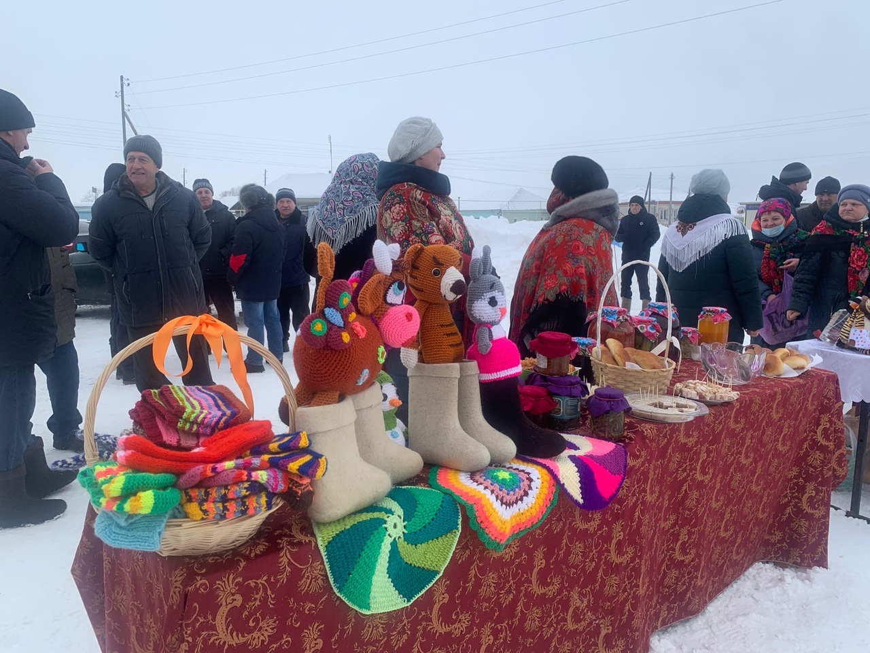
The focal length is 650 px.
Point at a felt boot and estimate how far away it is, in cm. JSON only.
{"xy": [340, 462], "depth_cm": 133.3}
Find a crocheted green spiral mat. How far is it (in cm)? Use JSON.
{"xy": [390, 547], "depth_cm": 132.5}
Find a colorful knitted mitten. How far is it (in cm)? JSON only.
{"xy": [196, 456], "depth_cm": 116.1}
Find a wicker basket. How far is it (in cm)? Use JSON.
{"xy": [192, 528], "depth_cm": 112.1}
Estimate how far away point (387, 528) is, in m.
1.340
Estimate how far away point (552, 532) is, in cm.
164.6
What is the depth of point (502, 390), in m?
1.659
